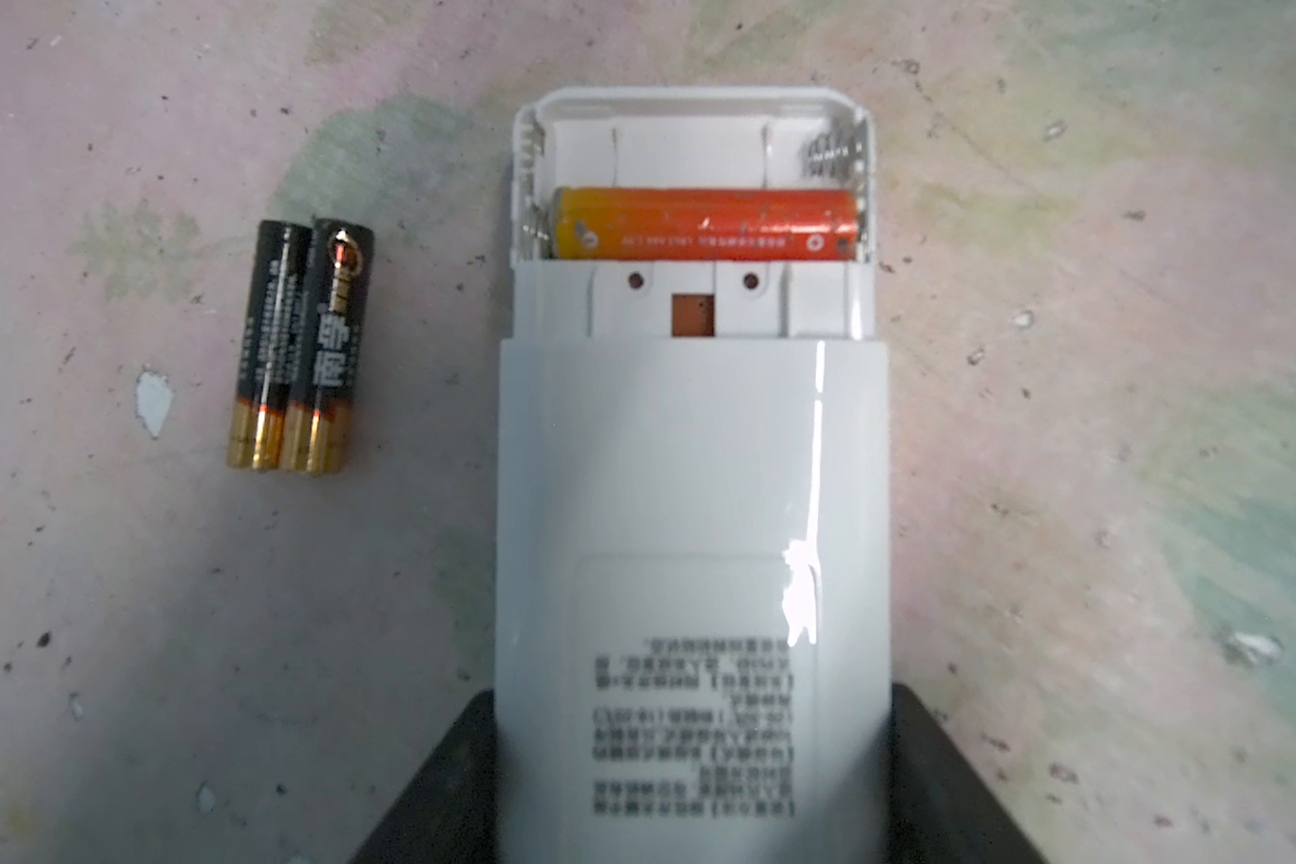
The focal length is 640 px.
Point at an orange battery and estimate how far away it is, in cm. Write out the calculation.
Location: (626, 224)
Opposite edges: (552, 223), (858, 225)
Span in pixels = √((858 - 552)² + (225 - 223)²) = 306 px
True span ≈ 4.4 cm
Depth = focal length × true span / span in pixels = 640 × 4.4 / 306 = 9.2 cm
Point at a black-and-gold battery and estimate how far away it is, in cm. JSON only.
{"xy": [334, 291], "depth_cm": 11.6}
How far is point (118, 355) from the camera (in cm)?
13.7
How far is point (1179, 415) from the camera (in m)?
0.09
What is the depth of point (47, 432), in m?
0.14
